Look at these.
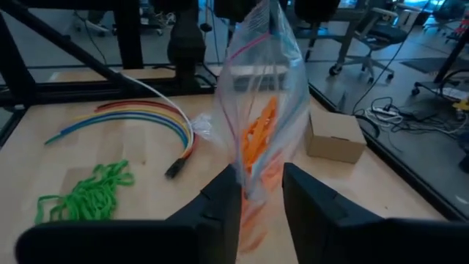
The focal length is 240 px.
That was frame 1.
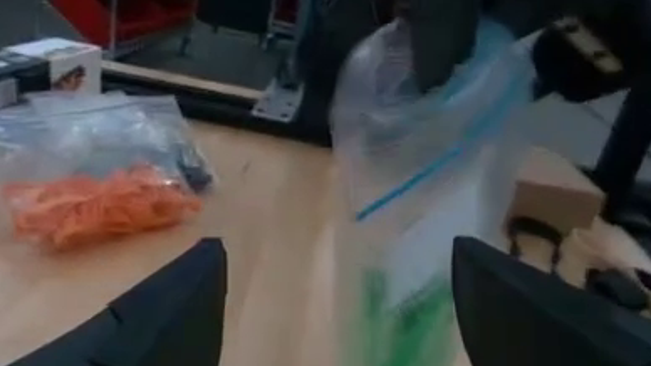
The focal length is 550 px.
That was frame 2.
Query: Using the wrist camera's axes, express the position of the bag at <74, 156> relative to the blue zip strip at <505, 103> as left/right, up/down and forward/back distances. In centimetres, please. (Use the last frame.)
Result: left by 25.7; down by 1.4; forward by 23.9
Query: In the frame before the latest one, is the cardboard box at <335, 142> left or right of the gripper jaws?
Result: right
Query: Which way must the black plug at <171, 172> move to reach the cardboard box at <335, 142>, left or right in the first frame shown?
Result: right
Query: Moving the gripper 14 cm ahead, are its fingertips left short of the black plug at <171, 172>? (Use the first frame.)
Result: Yes
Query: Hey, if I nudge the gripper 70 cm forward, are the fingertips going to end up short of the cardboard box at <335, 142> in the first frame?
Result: No
